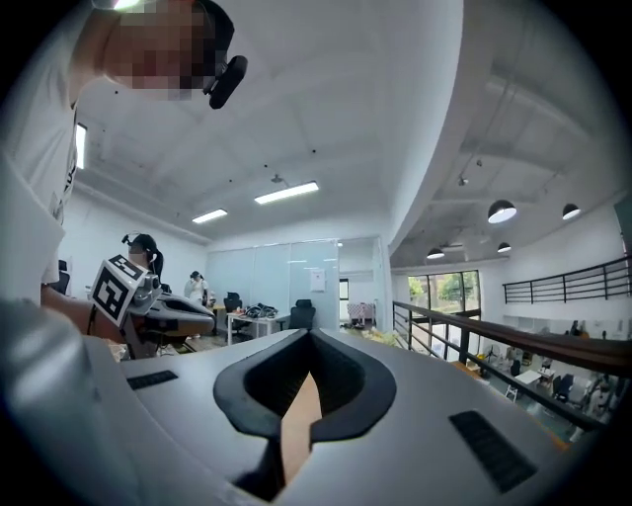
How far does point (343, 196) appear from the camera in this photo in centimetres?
331.4

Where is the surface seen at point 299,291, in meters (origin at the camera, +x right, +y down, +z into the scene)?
(-0.310, 0.816, 3.149)

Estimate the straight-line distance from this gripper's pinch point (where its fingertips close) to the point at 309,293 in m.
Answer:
3.069

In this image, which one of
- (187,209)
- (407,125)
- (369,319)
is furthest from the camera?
(369,319)

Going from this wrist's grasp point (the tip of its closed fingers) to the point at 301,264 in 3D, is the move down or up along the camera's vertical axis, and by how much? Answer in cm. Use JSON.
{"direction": "down", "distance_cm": 19.6}

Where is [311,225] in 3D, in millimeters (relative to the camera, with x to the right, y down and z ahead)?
(-60, -630, 3415)

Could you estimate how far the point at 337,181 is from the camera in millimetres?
3024

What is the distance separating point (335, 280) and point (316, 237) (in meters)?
1.024

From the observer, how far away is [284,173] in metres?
2.813

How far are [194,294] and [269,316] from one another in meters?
1.902

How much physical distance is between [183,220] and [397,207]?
531.8 centimetres

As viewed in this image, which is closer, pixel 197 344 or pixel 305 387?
pixel 305 387

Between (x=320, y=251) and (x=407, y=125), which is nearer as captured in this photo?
(x=407, y=125)

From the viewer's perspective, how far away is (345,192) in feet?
10.875

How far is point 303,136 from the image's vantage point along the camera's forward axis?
6.945 feet

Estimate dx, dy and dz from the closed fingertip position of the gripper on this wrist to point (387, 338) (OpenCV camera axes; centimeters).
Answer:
(26.1, 24.2, 34.0)

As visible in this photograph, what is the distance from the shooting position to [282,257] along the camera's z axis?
11.326 feet

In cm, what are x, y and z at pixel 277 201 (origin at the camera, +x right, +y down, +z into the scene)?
(-97.1, -139.9, 384.3)

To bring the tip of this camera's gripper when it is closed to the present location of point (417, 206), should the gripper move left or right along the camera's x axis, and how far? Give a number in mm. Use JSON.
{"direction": "right", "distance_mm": 1167}

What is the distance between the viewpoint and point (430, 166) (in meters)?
0.913

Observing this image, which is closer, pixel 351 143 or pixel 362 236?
pixel 351 143

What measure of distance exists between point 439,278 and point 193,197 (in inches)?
354.27

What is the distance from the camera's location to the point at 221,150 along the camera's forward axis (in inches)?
88.57

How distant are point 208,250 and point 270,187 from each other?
309.8 cm

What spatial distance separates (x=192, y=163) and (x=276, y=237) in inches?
102.90

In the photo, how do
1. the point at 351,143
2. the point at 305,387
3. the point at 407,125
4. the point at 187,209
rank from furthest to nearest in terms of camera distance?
the point at 187,209, the point at 351,143, the point at 407,125, the point at 305,387

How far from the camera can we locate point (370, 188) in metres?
3.142
